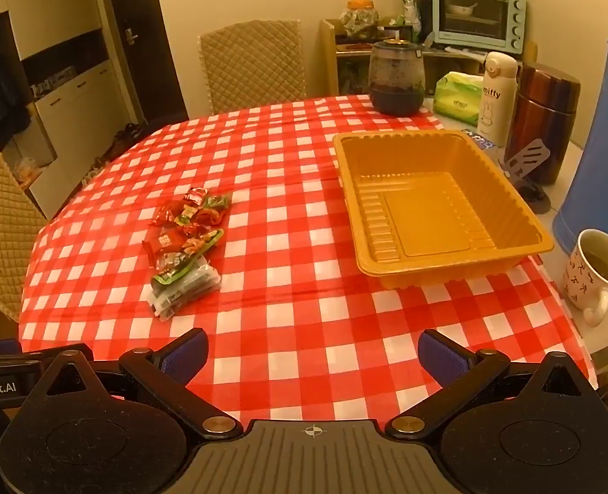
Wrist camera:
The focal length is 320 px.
Q1. Work out how far the surface at (409,51) is from the camera's viewpoint.
A1. 555 mm or so.

Q2. Camera distance of the surface at (263,63)?
A2. Roughly 1184 mm.

Q3. Tell me if the surface at (110,264) is farther away than the surface at (260,51).
A3. No

Q4. what is the distance from camera to the surface at (484,114) minus the distance to the surface at (528,90)
A4. 139 mm behind.

Q5. What's the length of the vector from the surface at (260,51) to the surface at (110,264)?
A5. Approximately 1111 mm.

